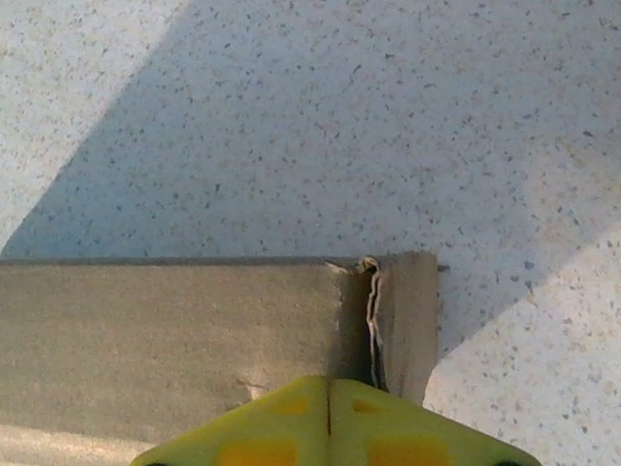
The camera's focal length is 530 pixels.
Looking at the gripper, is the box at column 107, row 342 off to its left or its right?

left

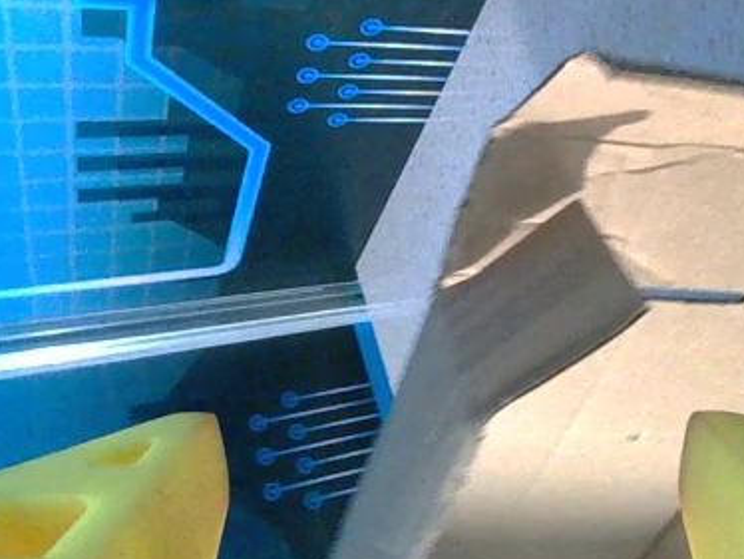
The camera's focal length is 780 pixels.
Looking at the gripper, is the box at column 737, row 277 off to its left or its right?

right

